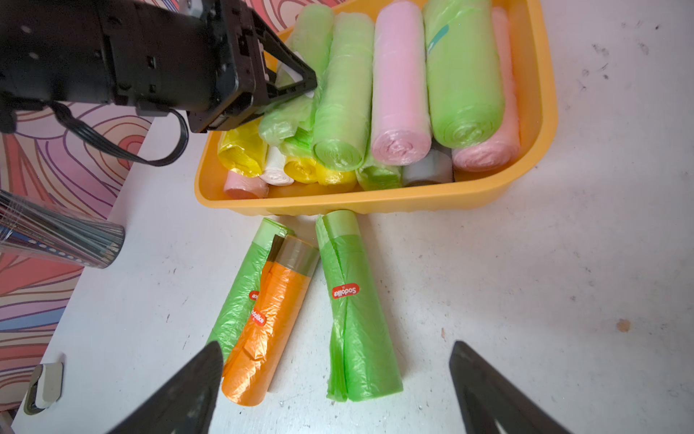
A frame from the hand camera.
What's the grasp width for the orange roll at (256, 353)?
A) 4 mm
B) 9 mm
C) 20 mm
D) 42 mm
D) 42 mm
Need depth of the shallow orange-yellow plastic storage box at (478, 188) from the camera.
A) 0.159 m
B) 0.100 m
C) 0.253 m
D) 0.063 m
A) 0.159 m
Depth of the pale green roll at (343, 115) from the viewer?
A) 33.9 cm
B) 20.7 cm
B) 20.7 cm
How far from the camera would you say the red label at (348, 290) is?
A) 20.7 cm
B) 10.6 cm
A) 20.7 cm
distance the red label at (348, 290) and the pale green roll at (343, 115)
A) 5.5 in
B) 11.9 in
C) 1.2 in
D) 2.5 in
A) 5.5 in
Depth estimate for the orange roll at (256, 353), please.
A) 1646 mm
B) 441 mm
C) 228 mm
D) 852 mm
C) 228 mm
